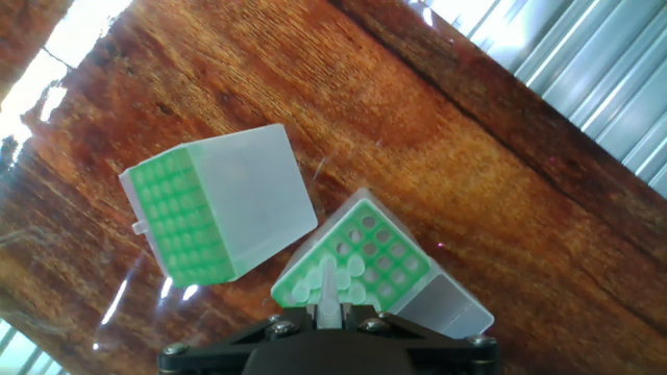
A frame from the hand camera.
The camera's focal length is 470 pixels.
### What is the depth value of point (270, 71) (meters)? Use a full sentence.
Looking through the camera, point (270, 71) is about 0.531 m away.

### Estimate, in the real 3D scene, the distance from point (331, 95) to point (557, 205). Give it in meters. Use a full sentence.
distance from point (331, 95) to point (557, 205) is roughly 0.284 m

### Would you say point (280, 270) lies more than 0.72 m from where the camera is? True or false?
false

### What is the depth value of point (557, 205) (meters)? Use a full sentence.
In camera coordinates, point (557, 205) has a depth of 0.535 m.

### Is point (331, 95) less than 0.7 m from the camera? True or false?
true

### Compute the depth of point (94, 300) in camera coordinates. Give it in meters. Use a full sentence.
The distance between the lens and point (94, 300) is 0.571 m.

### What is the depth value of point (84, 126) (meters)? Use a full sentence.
The range from the camera to point (84, 126) is 0.548 m.

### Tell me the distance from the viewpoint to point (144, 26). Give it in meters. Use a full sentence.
Point (144, 26) appears at a camera distance of 0.531 m.

